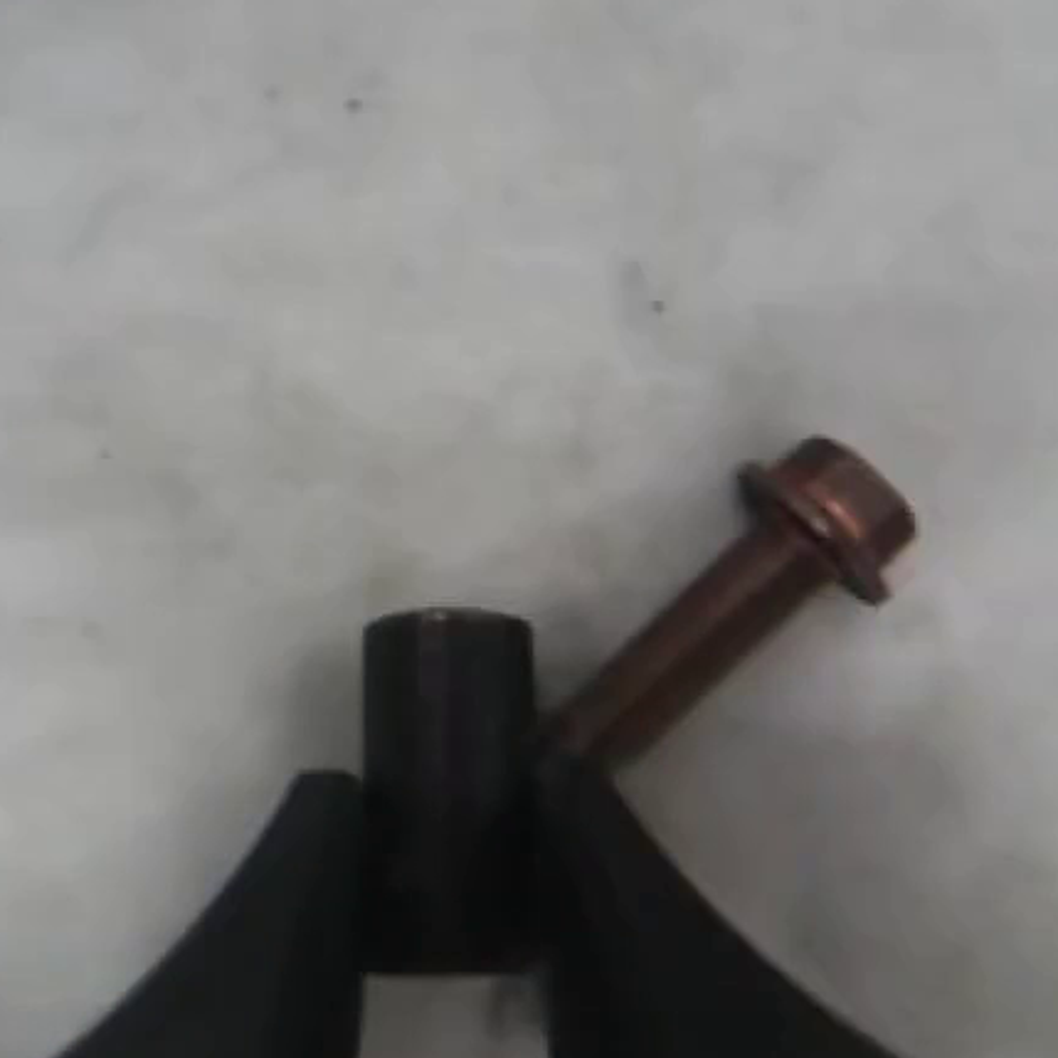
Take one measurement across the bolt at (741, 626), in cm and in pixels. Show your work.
Physical size ≈ 3.8 cm
Edges: (645, 751), (866, 464)
Size in the image = √((866 − 645)² + (751 − 464)²) = 362 px
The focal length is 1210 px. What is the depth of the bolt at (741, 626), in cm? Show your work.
Distance = focal length × physical size ÷ size in the image = 1210 × 3.8 ÷ 362 = 12.7 cm
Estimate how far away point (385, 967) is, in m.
0.111
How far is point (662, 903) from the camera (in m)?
0.089
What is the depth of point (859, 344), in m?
0.140
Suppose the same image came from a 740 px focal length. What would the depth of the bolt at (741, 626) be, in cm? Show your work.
Distance = focal length × physical size ÷ size in the image = 740 × 3.8 ÷ 362 = 7.8 cm
